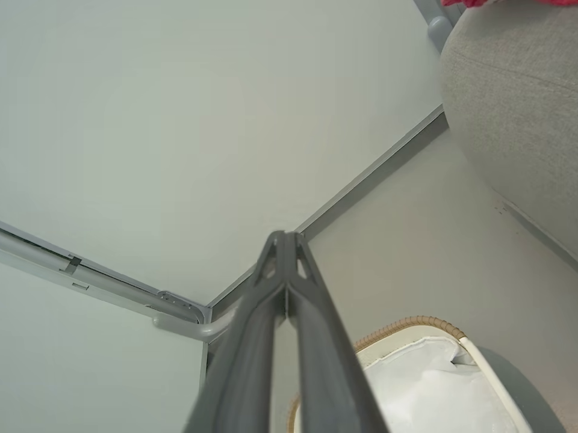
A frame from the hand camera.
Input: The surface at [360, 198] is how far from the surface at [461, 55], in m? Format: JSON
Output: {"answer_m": 0.48}
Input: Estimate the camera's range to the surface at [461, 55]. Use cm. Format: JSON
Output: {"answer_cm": 29}
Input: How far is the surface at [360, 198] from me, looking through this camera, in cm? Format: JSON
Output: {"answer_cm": 75}
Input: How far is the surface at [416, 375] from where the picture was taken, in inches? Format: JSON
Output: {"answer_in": 16}
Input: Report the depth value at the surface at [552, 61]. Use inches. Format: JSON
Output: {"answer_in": 8}
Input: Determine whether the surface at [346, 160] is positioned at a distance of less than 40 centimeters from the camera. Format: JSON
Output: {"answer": false}
